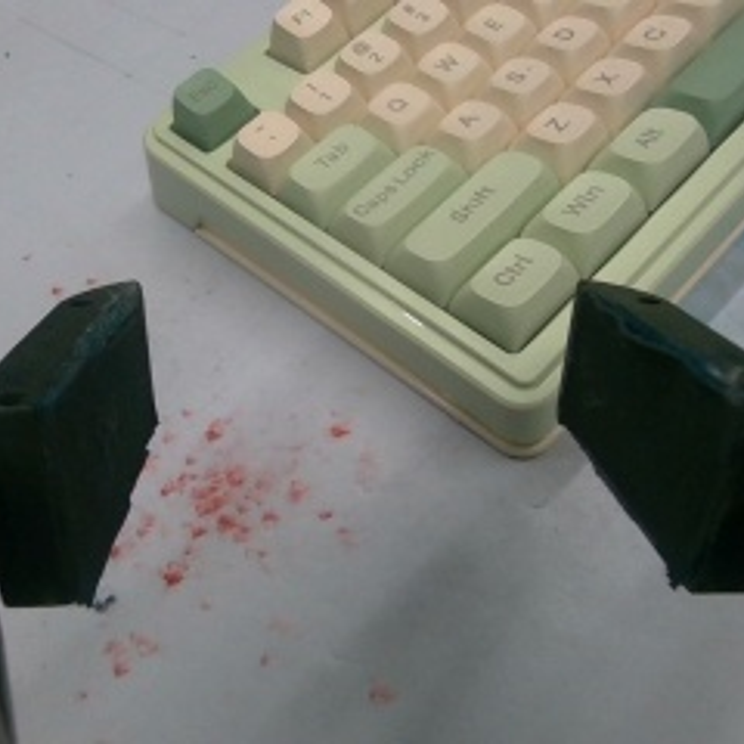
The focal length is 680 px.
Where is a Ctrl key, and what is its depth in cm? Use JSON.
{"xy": [522, 286], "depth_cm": 13.5}
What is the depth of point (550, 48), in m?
0.169
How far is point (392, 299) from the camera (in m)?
0.149
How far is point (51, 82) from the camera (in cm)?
28.7
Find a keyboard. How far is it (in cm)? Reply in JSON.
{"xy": [438, 159], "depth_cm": 15.7}
